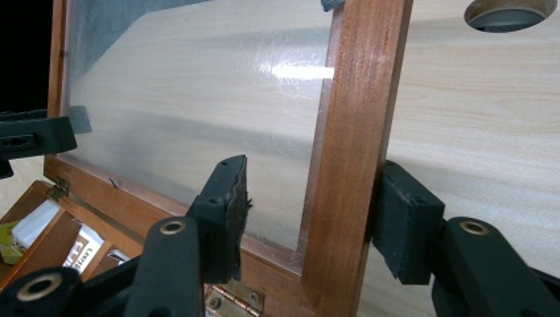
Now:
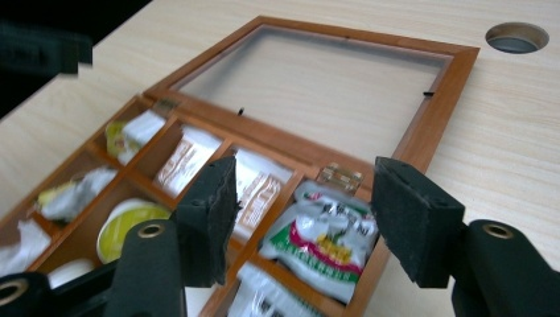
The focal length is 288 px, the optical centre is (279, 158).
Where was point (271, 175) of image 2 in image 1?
hidden
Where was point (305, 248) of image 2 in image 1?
out of view
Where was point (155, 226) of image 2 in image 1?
on the gripper
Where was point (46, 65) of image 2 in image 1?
moved
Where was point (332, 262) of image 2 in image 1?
out of view
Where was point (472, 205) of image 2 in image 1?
hidden
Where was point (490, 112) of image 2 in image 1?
[487, 127]
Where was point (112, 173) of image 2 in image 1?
out of view
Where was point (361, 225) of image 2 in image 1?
out of view
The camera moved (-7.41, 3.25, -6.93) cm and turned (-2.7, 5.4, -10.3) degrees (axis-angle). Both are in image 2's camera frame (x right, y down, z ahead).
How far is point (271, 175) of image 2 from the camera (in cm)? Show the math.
Match in image 1: hidden, so can't triangulate
Depth by eye ≈ 20.1 cm
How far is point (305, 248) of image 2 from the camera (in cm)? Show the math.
Match in image 1: out of view, so can't triangulate
Depth by eye ≈ 16.1 cm
